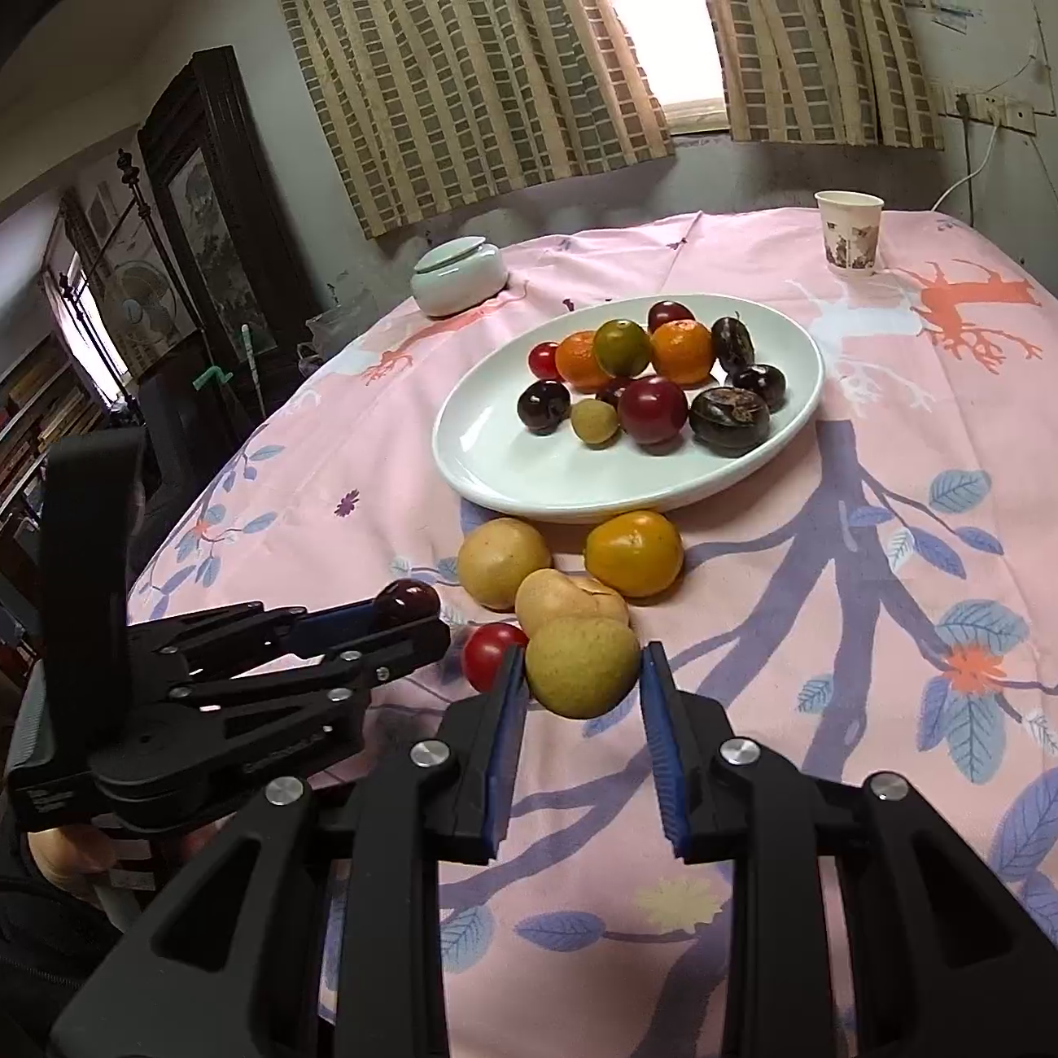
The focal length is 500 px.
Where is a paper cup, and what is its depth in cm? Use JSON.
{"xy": [853, 218], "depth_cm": 36.1}
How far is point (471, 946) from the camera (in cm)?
11.4
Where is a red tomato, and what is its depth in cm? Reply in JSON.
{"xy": [487, 644], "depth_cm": 19.3}
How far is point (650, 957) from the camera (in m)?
0.104
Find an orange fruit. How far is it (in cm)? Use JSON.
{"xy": [681, 343], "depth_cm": 30.5}
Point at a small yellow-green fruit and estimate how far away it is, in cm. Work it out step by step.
Location: (582, 662)
Opposite edges: (526, 668), (638, 668)
Size in pixels = 638 - 526 = 112 px
Physical size ≈ 2.6 cm
Depth = focal length · physical size / size in pixels = 500 · 2.6 / 112 = 11.6 cm
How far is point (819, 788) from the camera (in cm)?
6.8
